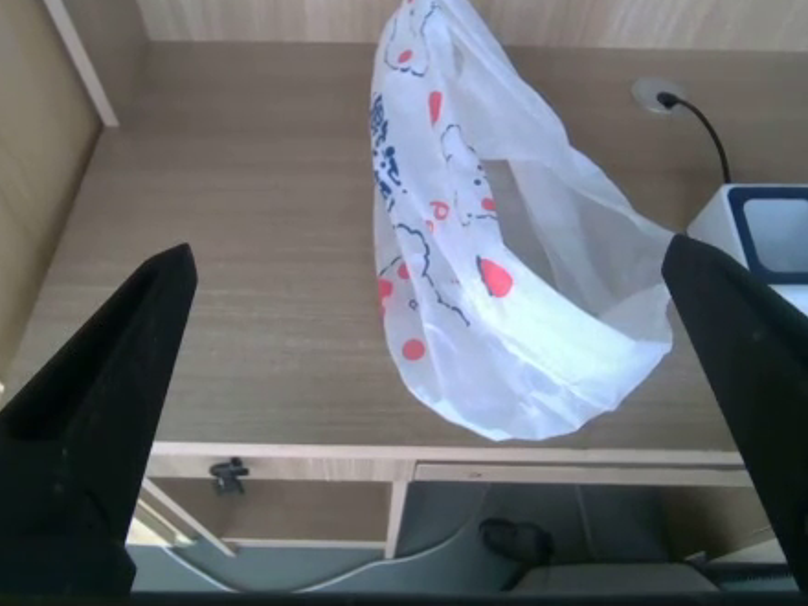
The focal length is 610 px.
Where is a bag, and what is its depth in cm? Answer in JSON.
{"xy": [524, 351], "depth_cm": 39.8}
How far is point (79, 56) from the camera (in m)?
0.55
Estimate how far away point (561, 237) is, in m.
0.54
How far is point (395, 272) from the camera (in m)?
0.47
